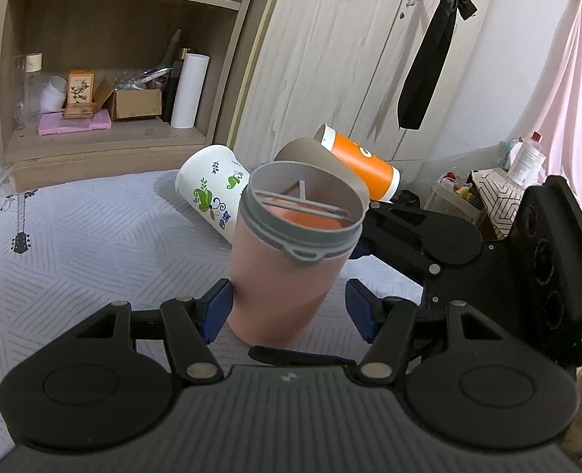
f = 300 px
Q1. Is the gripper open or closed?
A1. The gripper is partly open, with its fingers apart and an object between them.

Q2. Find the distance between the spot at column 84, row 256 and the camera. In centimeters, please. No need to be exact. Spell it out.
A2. Twenty centimetres

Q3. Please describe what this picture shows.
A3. A black gripper is positioned around a pinkish cup at a table, with a white cup with a green pattern, a beige cup and an orange cup behind it, and shelves and pale panels in the background.

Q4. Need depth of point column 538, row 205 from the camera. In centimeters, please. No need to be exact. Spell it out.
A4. Eleven centimetres

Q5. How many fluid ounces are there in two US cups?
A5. There are 16 US fluid ounces in two US cups.

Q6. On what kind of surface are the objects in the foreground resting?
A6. A grey, finely striped tabletop

